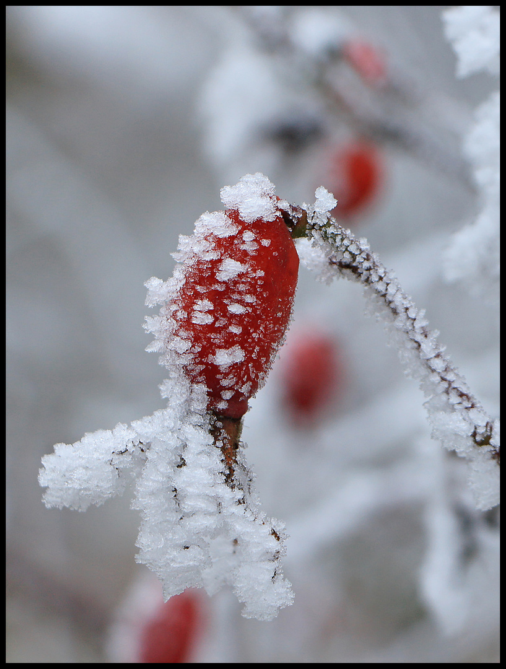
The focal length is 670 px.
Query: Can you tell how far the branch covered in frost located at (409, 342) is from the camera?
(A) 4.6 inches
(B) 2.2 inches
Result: (B)
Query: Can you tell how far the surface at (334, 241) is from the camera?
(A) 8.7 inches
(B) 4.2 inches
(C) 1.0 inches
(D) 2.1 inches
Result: (D)
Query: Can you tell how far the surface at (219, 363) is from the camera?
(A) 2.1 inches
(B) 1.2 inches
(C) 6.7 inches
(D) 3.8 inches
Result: (A)
